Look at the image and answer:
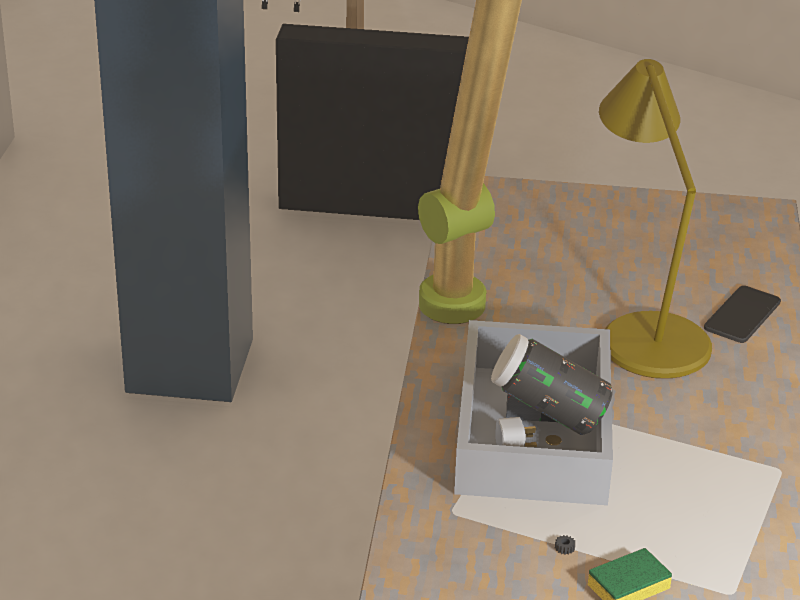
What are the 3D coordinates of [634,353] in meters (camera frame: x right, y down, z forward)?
(0.340, 0.078, 2.526)

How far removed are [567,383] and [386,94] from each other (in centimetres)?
227.0

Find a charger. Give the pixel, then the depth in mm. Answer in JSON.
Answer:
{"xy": [513, 432], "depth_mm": 2321}

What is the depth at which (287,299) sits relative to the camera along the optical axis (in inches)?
168.82

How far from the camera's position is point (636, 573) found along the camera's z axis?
2.12 meters

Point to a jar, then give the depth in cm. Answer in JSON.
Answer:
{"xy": [552, 384], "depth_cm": 226.3}

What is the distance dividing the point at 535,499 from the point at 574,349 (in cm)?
29.3

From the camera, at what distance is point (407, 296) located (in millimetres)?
4312

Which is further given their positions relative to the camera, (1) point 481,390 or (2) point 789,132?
(2) point 789,132

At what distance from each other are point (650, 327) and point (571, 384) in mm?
356

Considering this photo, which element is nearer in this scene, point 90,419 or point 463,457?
point 463,457

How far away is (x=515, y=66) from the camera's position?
543.5cm

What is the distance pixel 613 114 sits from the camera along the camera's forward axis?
2534 millimetres

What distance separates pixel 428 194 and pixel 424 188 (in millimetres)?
2042

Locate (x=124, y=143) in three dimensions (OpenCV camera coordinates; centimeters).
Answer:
(-56.8, -32.3, 359.1)

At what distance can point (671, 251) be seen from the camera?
2.80 meters

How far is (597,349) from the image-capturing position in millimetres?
2478

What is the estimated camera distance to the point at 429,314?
8.579 feet

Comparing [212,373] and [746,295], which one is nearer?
[746,295]
